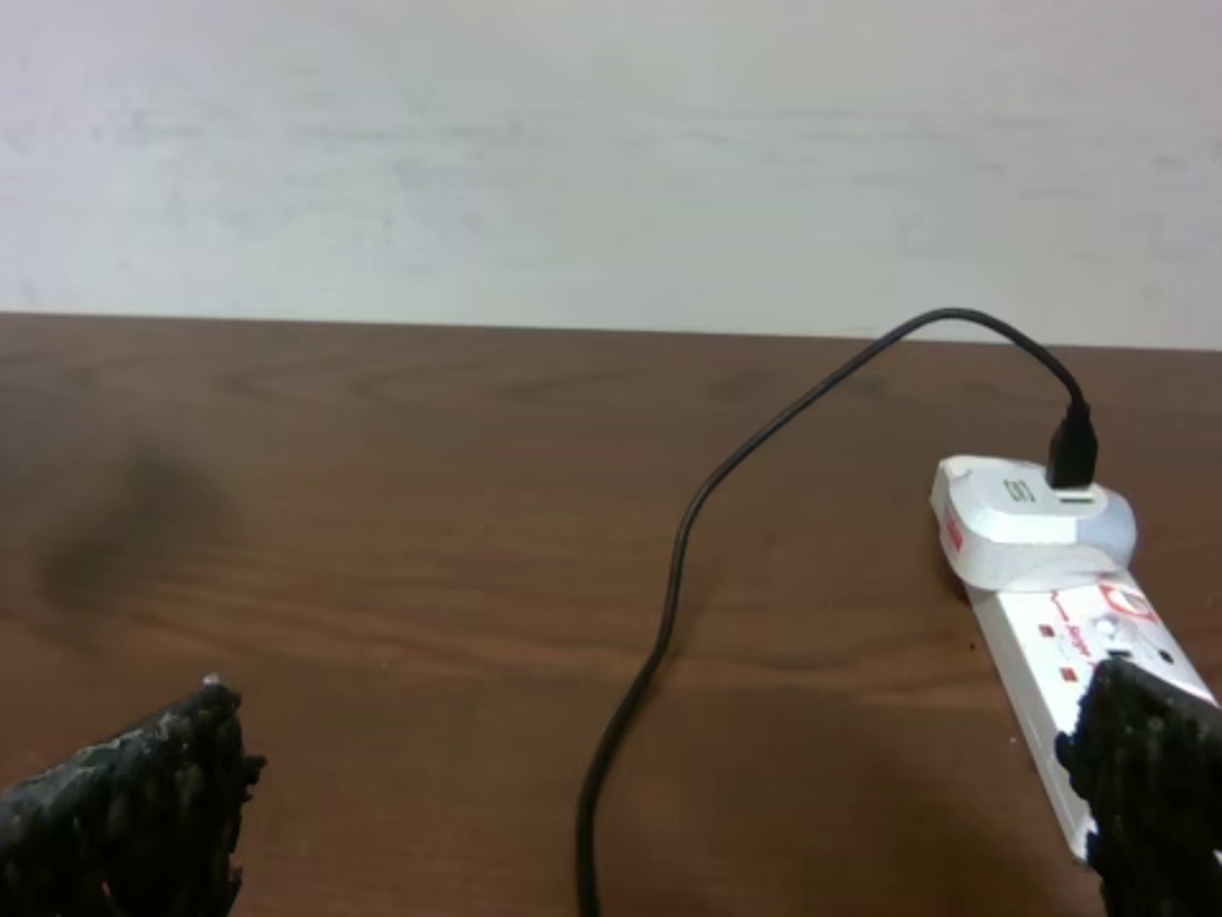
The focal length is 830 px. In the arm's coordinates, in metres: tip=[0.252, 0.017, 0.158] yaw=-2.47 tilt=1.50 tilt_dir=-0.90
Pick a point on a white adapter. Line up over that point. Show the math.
White adapter: pixel (1039, 538)
Spot straight below the gripper: below the image
Gap right in the image ≈ 0.150 m
Gap up in the image ≈ 0.196 m
Image right, in the arm's axes = (cos(yaw), sin(yaw)) = (cos(-2.47), sin(-2.47)) = (-0.783, -0.622)
Image up, in the arm's axes = (-sin(yaw), cos(yaw)) = (0.622, -0.783)
Move = gap right * image right + gap up * image up = 0.150 * (-0.783, -0.622) + 0.196 * (0.622, -0.783) = (0.004, -0.247) m
New position = tip + move = (0.252, 0.017) + (0.004, -0.247) = (0.256, -0.230) m
Length of the move = sqrt(0.004^2 + (-0.247)^2) = 0.247 m
Lined up before moving (within 0.02 m)? 0.247 >= 0.02, so no
